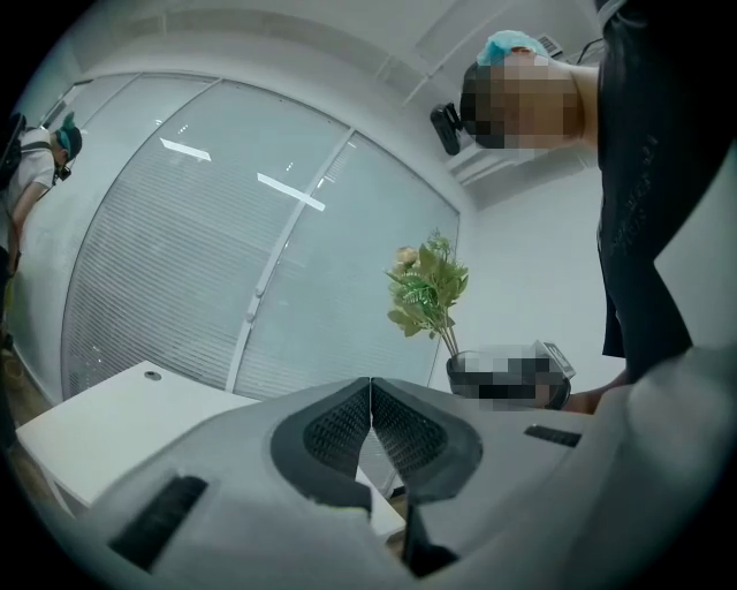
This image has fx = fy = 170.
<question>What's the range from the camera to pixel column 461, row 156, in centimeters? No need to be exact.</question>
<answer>About 114 cm</answer>
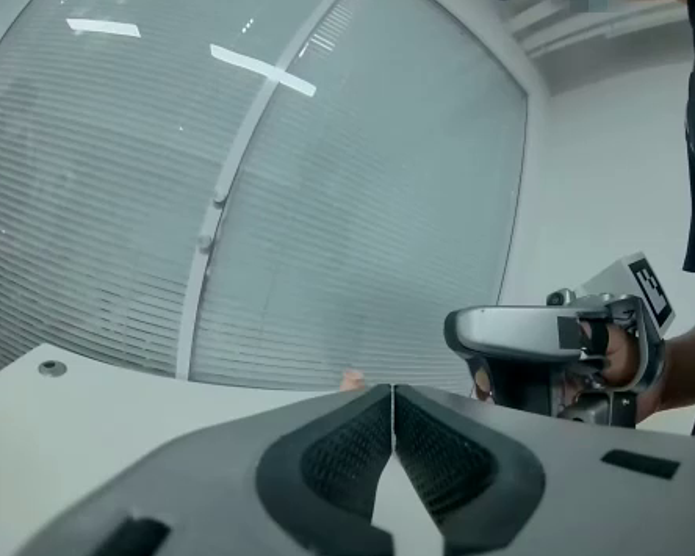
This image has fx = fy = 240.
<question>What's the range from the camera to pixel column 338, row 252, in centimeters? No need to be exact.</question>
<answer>About 65 cm</answer>
